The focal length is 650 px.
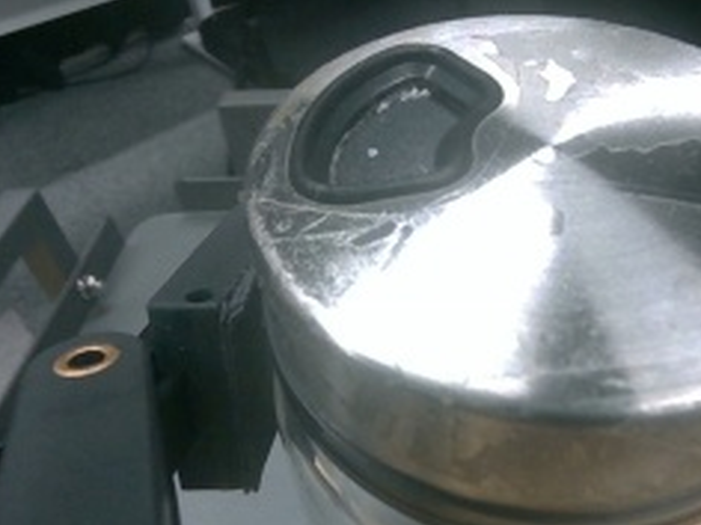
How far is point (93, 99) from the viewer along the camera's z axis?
2.25 m

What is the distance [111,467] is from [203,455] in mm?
25

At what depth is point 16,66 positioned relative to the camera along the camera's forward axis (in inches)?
91.94

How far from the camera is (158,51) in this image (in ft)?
8.11

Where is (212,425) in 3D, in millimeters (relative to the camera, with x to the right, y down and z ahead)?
(-16, 20, 83)

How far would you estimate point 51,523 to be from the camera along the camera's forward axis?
57mm

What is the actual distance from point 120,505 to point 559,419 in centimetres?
3.7

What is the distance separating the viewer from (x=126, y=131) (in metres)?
2.08

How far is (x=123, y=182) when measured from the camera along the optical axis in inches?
74.05

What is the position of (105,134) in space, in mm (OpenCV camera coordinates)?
(-732, -392, 2076)

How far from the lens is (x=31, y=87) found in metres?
2.37

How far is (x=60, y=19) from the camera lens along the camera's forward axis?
2.31 metres
